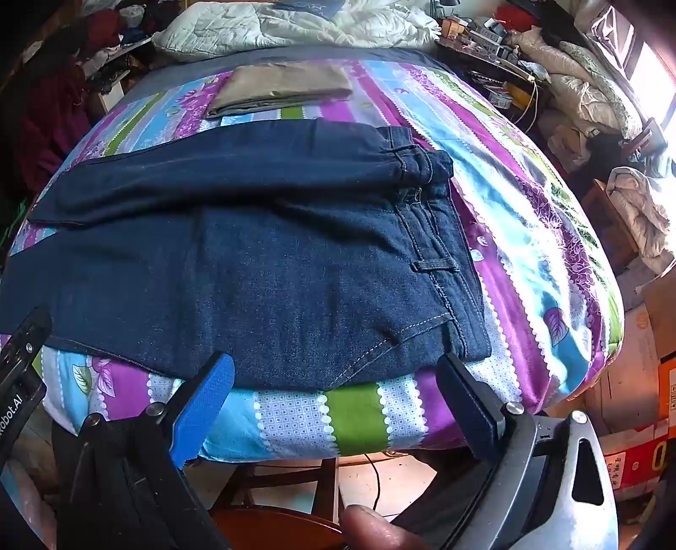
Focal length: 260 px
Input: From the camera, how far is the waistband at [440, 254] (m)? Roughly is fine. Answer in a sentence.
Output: The waistband at [440, 254] sits 0.27 meters from the camera.
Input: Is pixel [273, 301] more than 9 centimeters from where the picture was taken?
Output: Yes.
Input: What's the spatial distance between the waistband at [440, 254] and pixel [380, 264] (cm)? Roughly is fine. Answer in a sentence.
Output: Pixel [380, 264] lies at a distance from the waistband at [440, 254] of about 7 centimeters.
